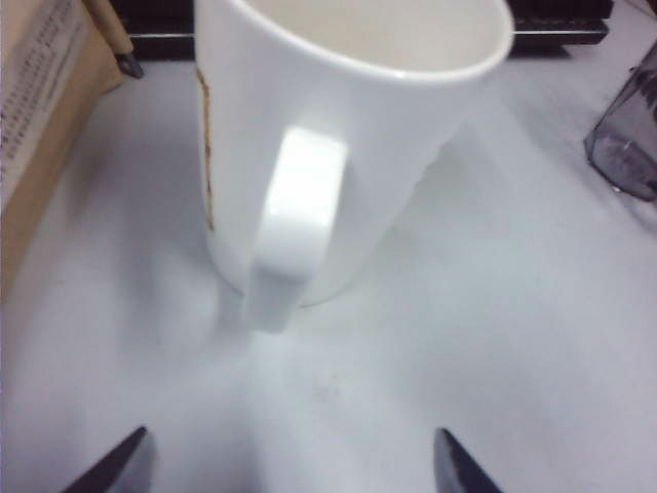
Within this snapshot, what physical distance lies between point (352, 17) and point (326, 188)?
91 millimetres

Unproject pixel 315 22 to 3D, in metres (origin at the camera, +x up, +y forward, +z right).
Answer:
(0.078, 0.162, -0.007)

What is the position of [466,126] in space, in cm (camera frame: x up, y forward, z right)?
(7.7, 29.8, 8.3)

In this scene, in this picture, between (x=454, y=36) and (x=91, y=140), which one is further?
(x=91, y=140)

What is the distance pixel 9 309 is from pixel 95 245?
1.49 inches

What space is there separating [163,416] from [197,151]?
0.421ft

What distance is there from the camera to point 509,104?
0.326 m

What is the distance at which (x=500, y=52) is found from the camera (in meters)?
0.112

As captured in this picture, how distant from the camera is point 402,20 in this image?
156 mm

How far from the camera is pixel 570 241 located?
262mm

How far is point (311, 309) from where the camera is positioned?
0.199 m

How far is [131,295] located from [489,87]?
0.272 meters

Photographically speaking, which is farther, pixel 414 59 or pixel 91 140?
pixel 91 140

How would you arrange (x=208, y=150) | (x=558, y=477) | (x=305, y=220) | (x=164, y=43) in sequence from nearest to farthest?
(x=305, y=220) → (x=208, y=150) → (x=558, y=477) → (x=164, y=43)

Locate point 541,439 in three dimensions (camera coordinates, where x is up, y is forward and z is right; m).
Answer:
(-0.078, 0.192, 0.083)

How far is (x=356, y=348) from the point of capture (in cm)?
19.4

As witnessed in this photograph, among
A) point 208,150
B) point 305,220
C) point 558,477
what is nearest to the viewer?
point 305,220

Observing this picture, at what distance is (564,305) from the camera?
0.770ft

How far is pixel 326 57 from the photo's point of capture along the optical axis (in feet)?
0.311

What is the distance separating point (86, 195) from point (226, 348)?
9.3 centimetres

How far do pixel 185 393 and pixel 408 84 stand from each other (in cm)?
13.1

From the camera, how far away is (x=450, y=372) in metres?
0.198
